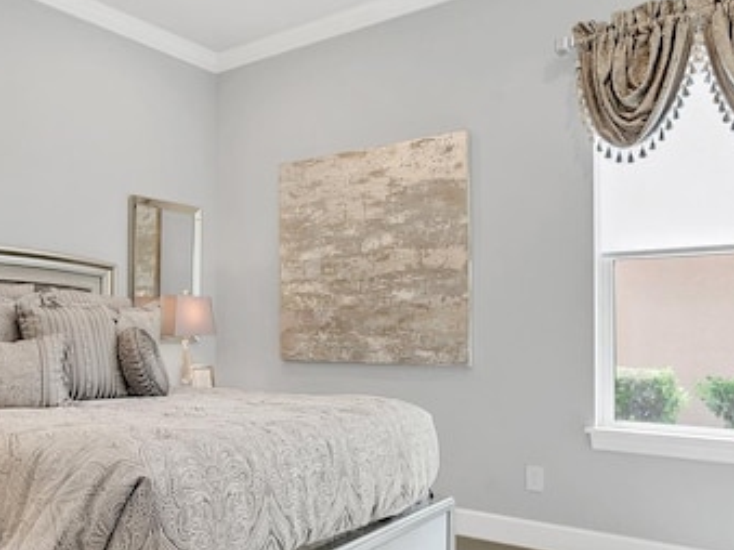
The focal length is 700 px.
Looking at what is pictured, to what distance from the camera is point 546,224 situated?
386 centimetres

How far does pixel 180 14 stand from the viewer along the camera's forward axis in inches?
172

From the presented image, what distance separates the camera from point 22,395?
2497 millimetres

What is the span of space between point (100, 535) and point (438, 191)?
119 inches

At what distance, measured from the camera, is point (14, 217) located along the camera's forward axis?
362cm

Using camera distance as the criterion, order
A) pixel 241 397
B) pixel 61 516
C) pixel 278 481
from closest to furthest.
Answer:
pixel 61 516, pixel 278 481, pixel 241 397

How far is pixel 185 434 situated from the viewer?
5.90 ft

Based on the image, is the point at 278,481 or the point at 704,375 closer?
the point at 278,481

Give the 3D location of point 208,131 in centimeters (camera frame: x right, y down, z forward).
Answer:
(-117, -105, 506)

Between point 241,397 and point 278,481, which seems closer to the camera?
point 278,481

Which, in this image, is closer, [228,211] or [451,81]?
[451,81]

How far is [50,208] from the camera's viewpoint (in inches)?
151

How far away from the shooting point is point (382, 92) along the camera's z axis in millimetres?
4428

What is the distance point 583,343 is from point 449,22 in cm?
196

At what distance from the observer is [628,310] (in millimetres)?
3718

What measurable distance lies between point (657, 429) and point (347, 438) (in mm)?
1942

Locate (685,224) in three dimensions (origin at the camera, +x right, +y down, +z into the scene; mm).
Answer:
(1462, -225, 3618)

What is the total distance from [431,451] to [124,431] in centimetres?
140

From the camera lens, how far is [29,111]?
3743 millimetres

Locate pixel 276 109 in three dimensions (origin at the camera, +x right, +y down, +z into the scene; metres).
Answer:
(-0.65, -1.13, 4.84)

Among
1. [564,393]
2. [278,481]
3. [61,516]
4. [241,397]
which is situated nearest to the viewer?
[61,516]

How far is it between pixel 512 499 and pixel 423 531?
1.27 meters

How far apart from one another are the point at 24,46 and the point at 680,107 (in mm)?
3381
